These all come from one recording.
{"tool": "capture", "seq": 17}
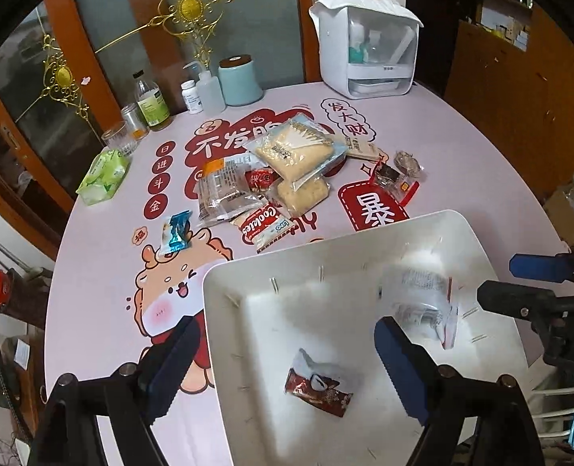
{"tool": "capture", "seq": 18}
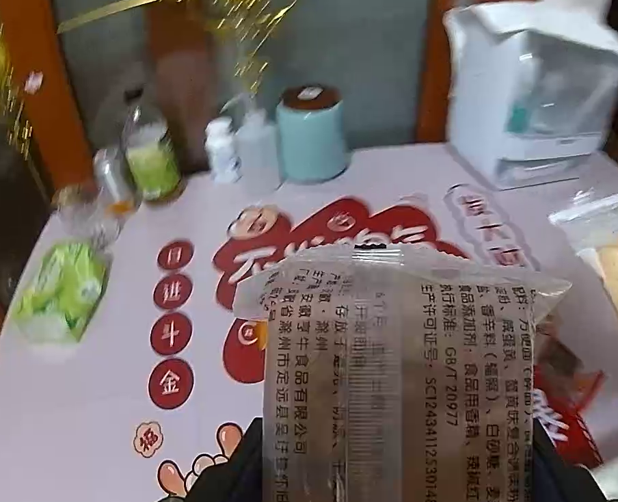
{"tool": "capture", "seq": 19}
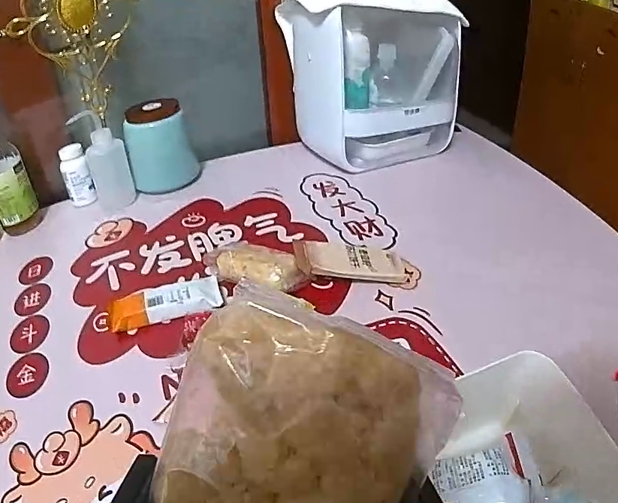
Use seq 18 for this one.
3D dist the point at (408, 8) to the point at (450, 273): 0.645m
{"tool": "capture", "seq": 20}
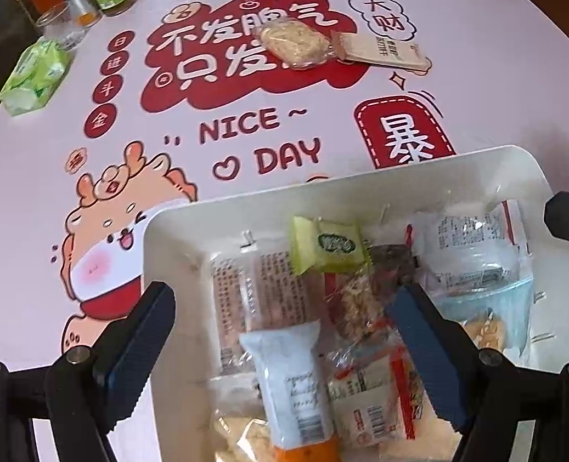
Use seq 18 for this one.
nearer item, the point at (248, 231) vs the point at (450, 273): the point at (450, 273)
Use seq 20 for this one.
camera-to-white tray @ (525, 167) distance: 0.223m
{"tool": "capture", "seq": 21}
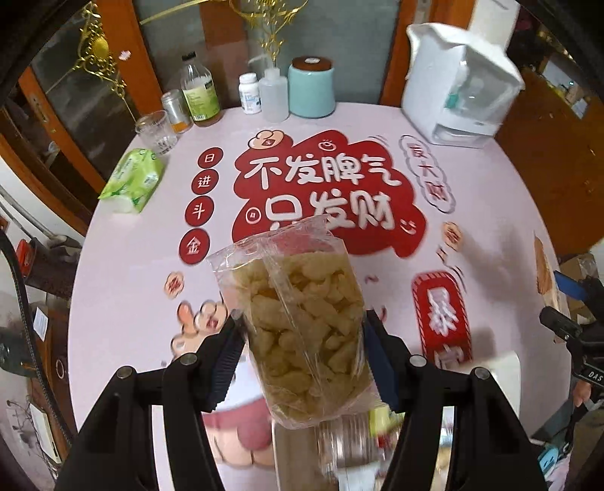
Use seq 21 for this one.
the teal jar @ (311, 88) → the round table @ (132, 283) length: 0.497m
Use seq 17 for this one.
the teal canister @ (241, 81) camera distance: 0.541m
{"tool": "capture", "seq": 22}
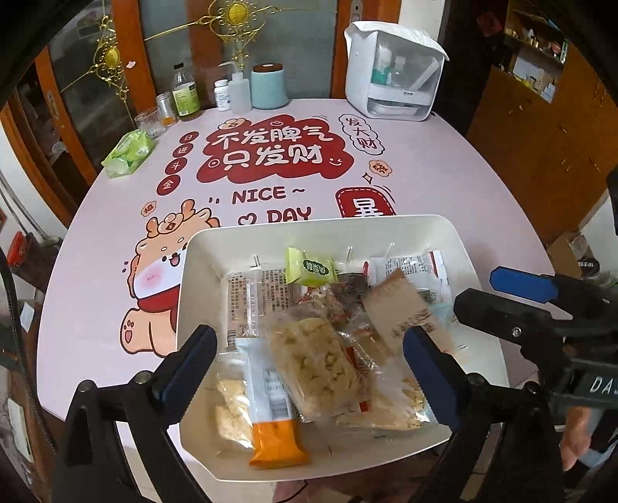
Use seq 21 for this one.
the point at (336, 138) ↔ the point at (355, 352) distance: 0.440m
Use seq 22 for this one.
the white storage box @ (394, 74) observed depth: 0.457m
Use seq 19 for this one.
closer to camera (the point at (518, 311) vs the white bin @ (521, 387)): the white bin @ (521, 387)
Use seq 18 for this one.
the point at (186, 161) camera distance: 0.721m
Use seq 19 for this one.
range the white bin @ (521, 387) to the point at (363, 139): 0.462m
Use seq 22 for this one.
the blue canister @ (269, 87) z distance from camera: 0.518m
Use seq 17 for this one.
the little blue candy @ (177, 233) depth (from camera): 0.347m
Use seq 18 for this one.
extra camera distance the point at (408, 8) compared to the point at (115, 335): 0.121m
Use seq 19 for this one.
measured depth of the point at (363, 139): 0.693m
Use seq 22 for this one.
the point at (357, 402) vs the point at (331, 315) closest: the point at (357, 402)
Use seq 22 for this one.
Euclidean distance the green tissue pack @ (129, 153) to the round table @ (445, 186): 0.743m
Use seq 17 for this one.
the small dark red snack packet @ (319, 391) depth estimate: 0.229m
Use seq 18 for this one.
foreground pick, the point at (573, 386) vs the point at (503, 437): the point at (503, 437)
